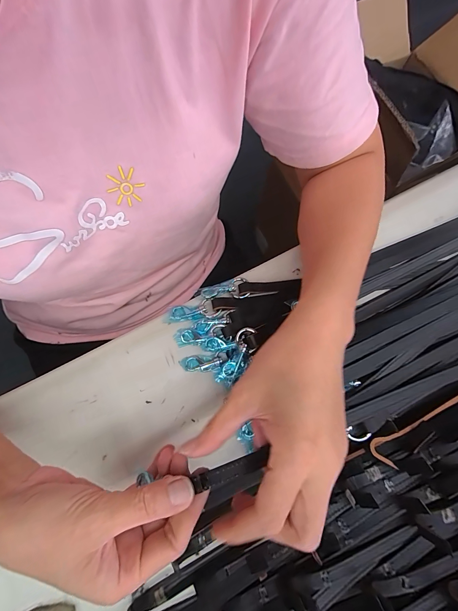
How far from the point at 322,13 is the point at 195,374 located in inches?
11.56

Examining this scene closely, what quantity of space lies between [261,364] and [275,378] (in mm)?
18

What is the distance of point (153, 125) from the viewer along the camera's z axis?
203 millimetres

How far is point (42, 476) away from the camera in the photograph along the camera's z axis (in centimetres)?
19.7

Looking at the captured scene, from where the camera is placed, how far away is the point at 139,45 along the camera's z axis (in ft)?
0.552

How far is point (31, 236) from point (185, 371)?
0.576ft

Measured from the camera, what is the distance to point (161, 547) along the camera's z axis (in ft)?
0.614

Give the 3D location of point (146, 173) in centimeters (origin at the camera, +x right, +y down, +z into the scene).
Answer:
(-6.6, -10.4, 22.7)

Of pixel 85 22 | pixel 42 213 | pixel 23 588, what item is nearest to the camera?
pixel 85 22

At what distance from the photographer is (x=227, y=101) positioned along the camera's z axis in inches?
8.81

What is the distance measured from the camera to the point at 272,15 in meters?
0.187

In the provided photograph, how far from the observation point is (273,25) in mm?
192

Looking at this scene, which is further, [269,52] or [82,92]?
[269,52]

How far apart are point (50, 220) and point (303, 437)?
225 millimetres

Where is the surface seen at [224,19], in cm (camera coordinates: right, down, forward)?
(-0.4, -17.7, 18.0)

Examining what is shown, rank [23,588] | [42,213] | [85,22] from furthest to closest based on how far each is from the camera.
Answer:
[23,588], [42,213], [85,22]

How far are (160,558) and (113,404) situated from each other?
12.9 centimetres

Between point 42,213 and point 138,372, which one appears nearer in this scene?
point 42,213

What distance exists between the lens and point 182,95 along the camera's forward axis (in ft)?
0.656

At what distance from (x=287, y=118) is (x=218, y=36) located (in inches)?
3.42

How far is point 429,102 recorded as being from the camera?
50.2 cm

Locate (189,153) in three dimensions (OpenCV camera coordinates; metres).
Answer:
(-0.033, -0.121, 0.230)
